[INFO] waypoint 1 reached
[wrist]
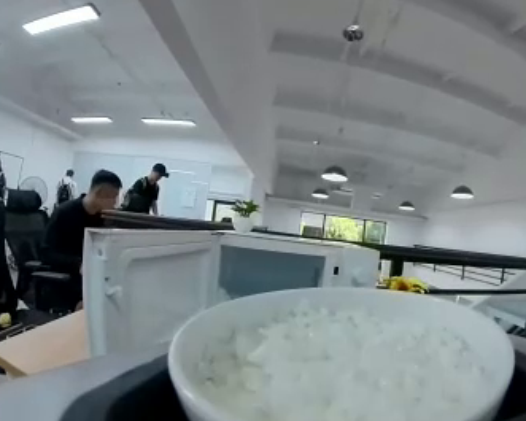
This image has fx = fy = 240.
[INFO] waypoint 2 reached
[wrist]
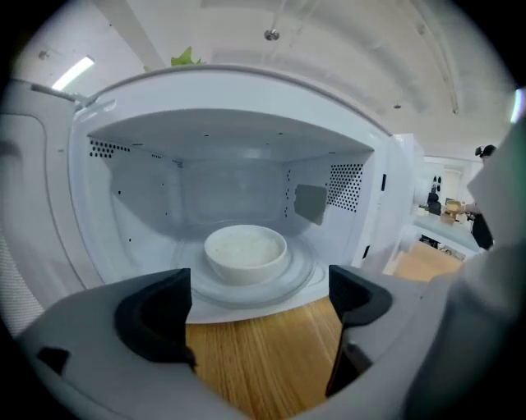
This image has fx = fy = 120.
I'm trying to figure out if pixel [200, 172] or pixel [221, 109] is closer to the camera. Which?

pixel [221, 109]

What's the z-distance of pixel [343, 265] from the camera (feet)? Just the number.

0.5

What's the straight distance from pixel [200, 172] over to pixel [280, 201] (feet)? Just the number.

0.8

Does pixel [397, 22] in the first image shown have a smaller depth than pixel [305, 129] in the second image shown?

No.

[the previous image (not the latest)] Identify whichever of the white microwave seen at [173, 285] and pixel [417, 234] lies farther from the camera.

pixel [417, 234]

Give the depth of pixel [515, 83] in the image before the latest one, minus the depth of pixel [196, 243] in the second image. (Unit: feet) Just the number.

6.2

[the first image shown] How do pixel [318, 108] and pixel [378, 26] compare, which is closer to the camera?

pixel [378, 26]

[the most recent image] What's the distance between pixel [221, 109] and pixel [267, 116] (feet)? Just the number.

0.1

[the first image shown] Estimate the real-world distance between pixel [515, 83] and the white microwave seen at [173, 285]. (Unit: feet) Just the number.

15.5

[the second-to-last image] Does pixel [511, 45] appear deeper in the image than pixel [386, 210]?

No.

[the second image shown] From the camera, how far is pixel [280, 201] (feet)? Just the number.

1.3

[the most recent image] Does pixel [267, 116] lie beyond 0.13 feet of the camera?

Yes.

